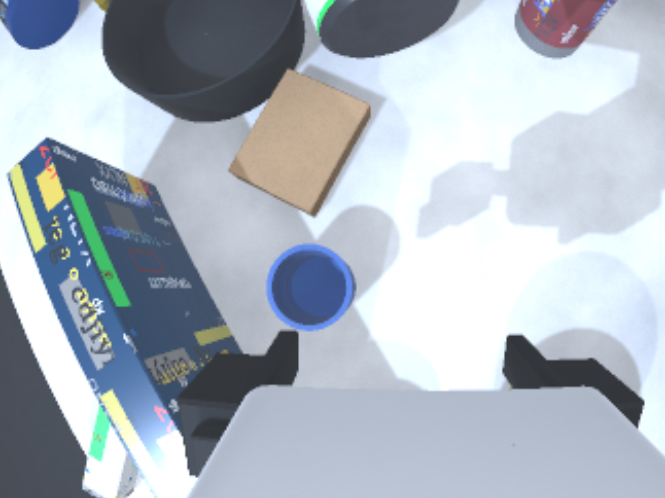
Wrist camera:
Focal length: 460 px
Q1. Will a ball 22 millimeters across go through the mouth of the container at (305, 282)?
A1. Yes.

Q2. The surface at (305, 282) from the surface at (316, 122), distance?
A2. 92 millimeters.

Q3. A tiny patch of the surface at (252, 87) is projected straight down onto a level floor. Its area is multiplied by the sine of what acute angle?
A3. 4°.

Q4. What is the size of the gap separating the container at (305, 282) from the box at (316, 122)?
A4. 20 millimeters.

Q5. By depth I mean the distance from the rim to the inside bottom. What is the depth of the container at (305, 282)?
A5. 47 millimeters.

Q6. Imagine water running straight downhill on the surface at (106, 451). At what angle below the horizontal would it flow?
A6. 0°.

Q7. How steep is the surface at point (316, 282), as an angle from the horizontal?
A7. 0°.

